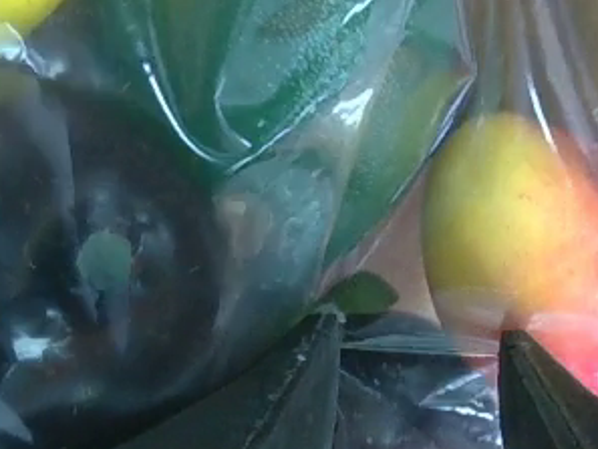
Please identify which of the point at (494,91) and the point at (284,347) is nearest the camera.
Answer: the point at (284,347)
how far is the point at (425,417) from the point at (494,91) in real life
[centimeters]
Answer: 6.4 centimeters
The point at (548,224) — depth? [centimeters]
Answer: 13.9 centimeters
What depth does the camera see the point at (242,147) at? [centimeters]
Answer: 14.1 centimeters
